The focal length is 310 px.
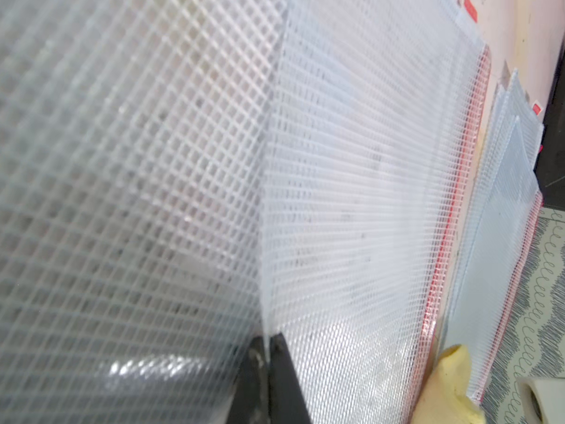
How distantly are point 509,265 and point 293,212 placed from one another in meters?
0.435

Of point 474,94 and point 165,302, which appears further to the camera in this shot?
point 474,94

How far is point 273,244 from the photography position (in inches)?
3.59

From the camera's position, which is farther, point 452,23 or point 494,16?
point 494,16

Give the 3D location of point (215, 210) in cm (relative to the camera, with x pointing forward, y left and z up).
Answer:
(7.3, 1.6, 0.1)

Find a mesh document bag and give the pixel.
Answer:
[43,147]

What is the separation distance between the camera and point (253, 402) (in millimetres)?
73

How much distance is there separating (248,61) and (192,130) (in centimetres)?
2.1

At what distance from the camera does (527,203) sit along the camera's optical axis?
417 millimetres

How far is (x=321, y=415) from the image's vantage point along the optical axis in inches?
5.35

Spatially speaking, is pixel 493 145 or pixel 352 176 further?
pixel 493 145

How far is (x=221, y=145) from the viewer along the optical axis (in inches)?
2.75

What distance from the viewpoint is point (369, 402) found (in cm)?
17.1

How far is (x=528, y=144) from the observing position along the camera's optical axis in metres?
0.350

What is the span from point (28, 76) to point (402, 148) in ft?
0.416

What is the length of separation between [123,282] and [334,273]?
7.5 cm

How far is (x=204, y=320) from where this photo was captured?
0.080m

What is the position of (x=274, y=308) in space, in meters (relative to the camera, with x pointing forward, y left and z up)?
(0.099, 0.003, -0.027)
